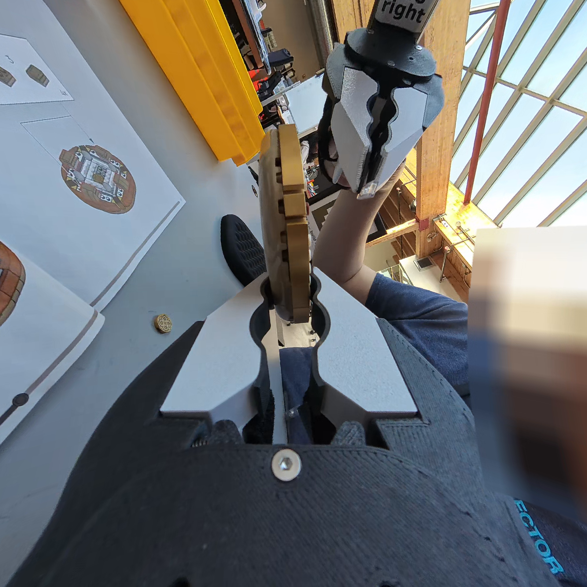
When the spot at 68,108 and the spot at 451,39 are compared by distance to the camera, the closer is the spot at 68,108.
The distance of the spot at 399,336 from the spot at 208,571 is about 8 cm.
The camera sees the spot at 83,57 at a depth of 22 cm.
